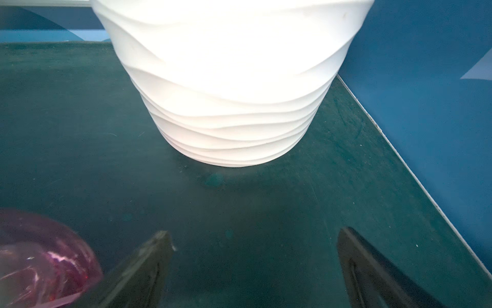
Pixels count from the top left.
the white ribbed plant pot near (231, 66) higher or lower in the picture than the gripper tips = higher
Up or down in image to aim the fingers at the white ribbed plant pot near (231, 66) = up
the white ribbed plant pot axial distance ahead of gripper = 0.037 m
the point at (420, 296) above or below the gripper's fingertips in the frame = below
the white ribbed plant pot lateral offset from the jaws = 0.009 m to the left
